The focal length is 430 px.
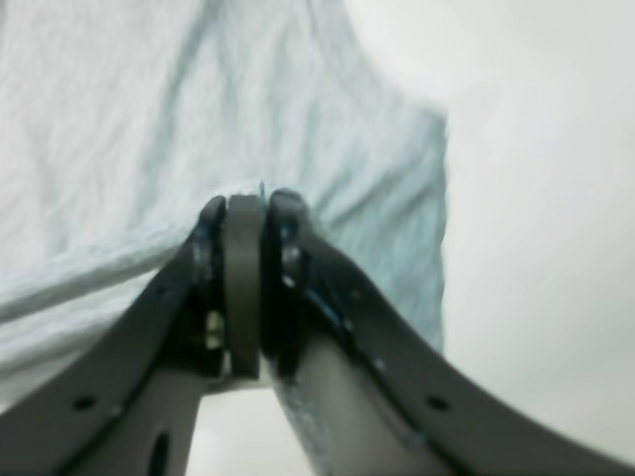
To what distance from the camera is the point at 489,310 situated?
0.206m

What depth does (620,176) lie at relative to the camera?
204mm

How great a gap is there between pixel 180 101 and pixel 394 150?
132 millimetres

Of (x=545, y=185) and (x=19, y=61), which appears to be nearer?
(x=545, y=185)

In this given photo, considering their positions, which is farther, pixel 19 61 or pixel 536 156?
pixel 19 61

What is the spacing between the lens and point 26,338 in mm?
253

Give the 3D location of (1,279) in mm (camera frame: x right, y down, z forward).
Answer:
(-207, 27, 268)

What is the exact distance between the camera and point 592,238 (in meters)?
0.202

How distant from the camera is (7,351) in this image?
0.829 feet

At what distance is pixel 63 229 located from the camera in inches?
10.36

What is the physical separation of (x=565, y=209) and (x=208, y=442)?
0.692 feet

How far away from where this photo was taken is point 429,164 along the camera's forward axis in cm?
22.3

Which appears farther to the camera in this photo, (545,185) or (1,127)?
(1,127)

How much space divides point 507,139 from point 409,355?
0.586 feet

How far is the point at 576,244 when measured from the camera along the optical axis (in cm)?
20.3

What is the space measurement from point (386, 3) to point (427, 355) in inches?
8.86

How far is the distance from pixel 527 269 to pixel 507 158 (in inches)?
2.14

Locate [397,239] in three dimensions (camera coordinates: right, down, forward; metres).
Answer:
(0.039, 0.001, 0.220)

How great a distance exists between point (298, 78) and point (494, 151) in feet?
0.364

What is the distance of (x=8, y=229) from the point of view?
0.274 meters

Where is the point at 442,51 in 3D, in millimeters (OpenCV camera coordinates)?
(64, -95, 230)
